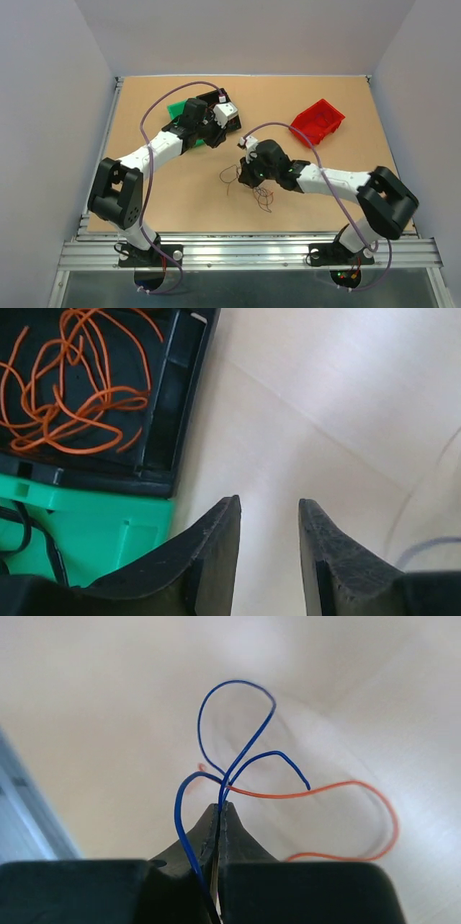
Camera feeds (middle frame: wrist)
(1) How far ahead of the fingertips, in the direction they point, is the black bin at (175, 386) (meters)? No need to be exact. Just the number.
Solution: 0.09
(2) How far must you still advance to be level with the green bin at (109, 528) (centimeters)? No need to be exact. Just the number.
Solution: 5
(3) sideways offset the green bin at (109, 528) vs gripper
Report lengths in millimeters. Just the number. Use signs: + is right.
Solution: -106
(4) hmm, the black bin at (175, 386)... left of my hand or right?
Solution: left
